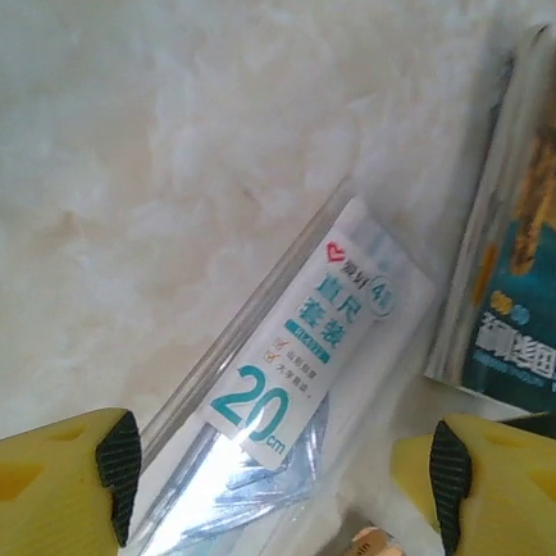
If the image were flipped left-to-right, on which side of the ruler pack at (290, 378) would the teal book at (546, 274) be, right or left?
left
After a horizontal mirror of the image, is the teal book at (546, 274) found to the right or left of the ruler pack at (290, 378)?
left
